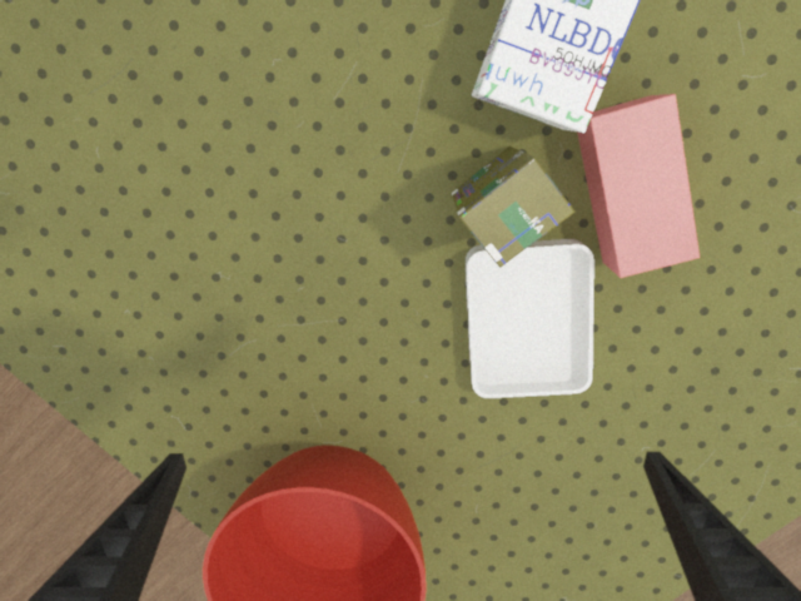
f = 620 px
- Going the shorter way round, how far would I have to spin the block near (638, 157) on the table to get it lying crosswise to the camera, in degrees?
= 74
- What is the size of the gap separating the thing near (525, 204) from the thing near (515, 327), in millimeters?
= 7
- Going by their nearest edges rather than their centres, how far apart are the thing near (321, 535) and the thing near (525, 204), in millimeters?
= 156
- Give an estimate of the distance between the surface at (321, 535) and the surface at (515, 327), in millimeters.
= 206
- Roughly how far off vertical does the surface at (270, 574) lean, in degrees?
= 17
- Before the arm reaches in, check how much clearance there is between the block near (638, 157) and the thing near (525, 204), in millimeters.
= 26
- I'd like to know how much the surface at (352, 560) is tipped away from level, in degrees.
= 1
